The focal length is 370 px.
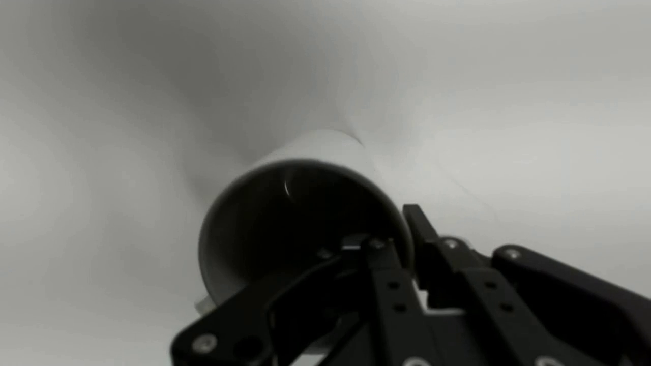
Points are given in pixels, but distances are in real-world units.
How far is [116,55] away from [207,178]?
0.099m

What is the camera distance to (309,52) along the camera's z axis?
0.241 m

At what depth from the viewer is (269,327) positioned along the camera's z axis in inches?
3.64

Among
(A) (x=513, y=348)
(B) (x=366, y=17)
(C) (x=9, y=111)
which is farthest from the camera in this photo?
(C) (x=9, y=111)

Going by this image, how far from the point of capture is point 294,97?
249 millimetres

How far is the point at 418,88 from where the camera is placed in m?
0.246

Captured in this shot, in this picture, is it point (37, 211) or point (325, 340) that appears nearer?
point (325, 340)

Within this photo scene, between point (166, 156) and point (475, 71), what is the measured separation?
0.716 ft

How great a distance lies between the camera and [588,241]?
0.901 feet

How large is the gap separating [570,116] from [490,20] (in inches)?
3.32

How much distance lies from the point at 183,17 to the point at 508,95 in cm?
21.6

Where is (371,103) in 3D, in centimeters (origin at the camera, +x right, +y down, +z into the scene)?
(2.9, -5.4, 24.9)

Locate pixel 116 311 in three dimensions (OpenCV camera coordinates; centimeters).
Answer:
(-17.3, 10.4, 30.6)

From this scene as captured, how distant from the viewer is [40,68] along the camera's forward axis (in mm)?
249

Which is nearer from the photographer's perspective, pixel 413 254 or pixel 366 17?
pixel 413 254

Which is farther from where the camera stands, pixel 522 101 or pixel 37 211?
pixel 37 211

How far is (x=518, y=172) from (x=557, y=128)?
0.123 ft

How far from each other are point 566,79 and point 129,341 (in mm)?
386

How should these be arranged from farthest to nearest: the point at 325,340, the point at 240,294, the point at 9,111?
the point at 9,111 → the point at 325,340 → the point at 240,294

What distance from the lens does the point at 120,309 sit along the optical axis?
0.305m

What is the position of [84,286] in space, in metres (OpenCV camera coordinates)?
(-0.195, 0.082, 0.299)

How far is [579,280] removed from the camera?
0.349 ft

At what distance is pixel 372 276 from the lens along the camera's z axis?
0.103m
